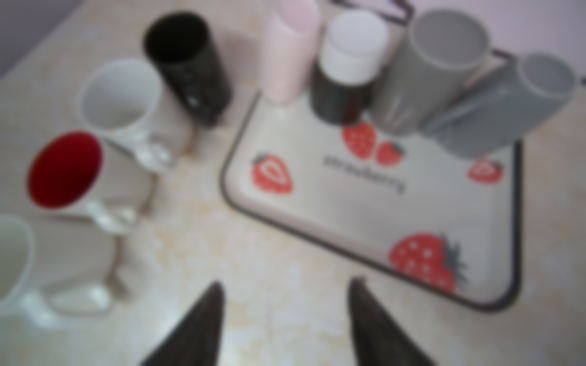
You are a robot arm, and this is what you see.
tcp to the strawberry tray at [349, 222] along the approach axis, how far 14.1 cm.
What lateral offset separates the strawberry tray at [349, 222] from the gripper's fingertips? 8.3 cm to the right.
